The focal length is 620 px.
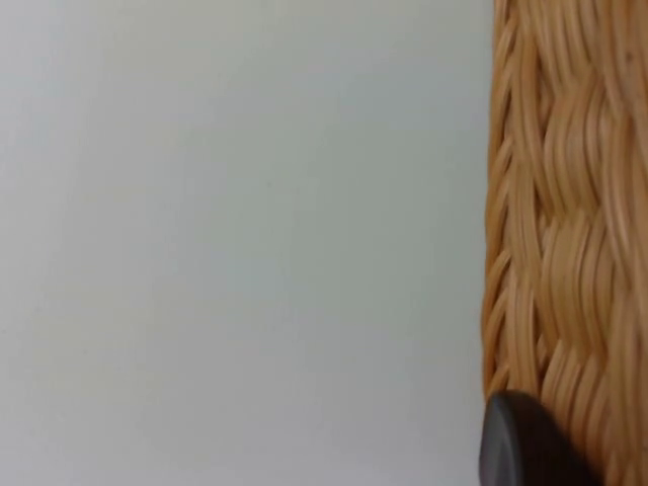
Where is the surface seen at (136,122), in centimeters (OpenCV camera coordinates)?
(-6.3, -4.3, 20.4)

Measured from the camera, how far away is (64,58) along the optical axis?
7.77 inches

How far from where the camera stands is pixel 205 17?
0.212 meters

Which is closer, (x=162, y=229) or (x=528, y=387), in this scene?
(x=528, y=387)

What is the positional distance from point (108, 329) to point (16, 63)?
87 mm

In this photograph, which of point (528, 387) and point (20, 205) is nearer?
point (528, 387)

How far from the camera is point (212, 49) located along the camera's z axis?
21.1cm

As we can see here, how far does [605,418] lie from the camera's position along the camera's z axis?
94mm

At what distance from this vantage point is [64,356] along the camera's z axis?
19.6 centimetres

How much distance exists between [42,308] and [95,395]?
0.032 m

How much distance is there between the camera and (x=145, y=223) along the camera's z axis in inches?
8.02

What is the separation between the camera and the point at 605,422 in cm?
9.4

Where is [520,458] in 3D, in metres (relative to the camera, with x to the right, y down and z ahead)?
(0.028, 0.029, 0.089)

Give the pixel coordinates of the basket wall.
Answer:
(567,224)

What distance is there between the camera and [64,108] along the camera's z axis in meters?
0.197

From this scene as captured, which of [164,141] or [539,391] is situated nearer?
[539,391]

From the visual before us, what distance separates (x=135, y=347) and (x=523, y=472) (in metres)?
0.148
